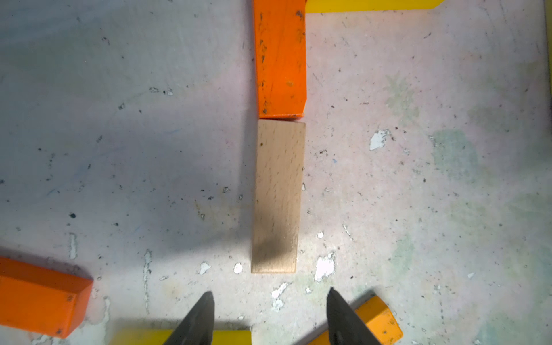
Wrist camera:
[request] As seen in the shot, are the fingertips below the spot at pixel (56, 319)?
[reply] No.
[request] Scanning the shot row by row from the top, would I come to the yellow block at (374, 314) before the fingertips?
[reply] No.
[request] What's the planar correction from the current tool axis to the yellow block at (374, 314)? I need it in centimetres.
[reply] Shift 8 centimetres to the right and 5 centimetres down.
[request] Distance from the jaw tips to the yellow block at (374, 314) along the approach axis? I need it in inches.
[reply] Approximately 1 inch.
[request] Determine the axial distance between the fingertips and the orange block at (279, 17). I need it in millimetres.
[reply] Something like 65 millimetres.
